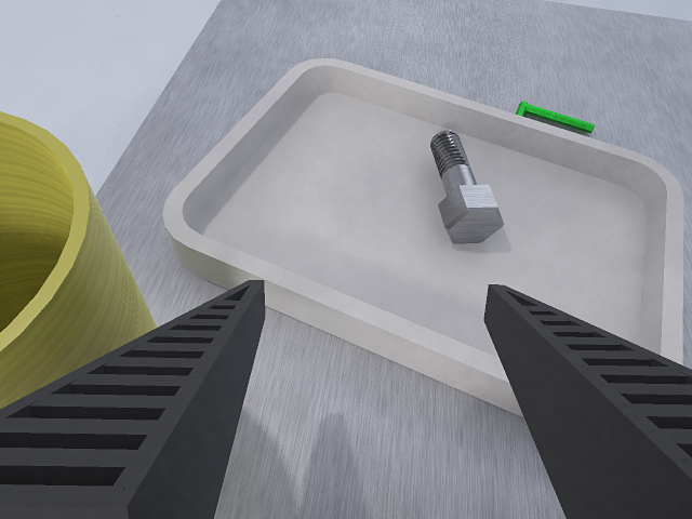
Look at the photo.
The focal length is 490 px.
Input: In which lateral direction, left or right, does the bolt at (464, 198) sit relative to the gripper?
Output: right
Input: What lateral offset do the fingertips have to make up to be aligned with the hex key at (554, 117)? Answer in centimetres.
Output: right by 12.0cm
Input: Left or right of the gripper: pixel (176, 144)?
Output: left
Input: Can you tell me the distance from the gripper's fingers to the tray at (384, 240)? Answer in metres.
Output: 0.090m
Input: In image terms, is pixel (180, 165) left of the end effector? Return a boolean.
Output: true
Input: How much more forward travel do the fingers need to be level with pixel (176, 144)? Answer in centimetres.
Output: 14.0cm
